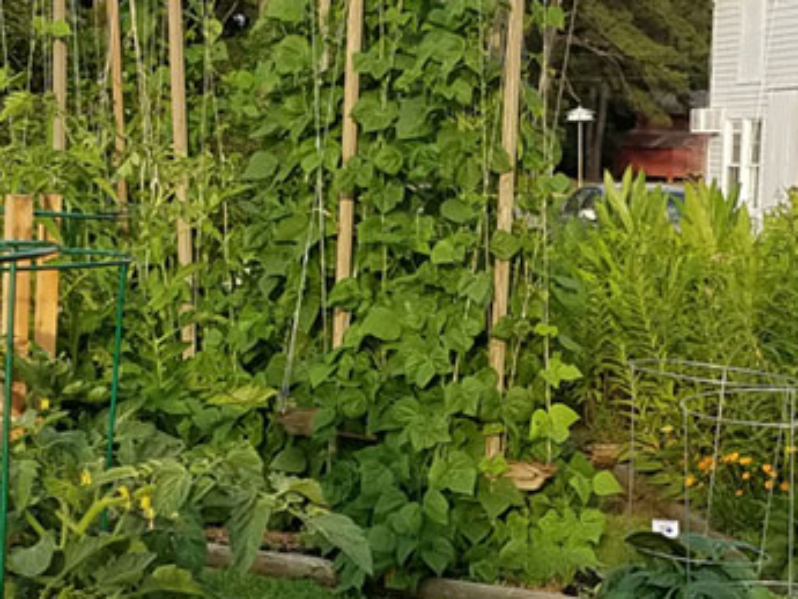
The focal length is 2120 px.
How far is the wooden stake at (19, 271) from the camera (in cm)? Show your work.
Edge pixels: (18, 194), (18, 352)
Real size ≈ 32.4 cm
Apparent size = 352 − 194 = 158 px
Distance = focal length × real size / apparent size = 2120 × 32.4 / 158 = 434.7 cm
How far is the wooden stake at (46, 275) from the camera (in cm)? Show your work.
Edge pixels: (49, 193), (45, 355)
Real size ≈ 31.9 cm
Apparent size = √((49 − 45)² + (355 − 193)²) = 162 px
Distance = focal length × real size / apparent size = 2120 × 31.9 / 162 = 417.5 cm
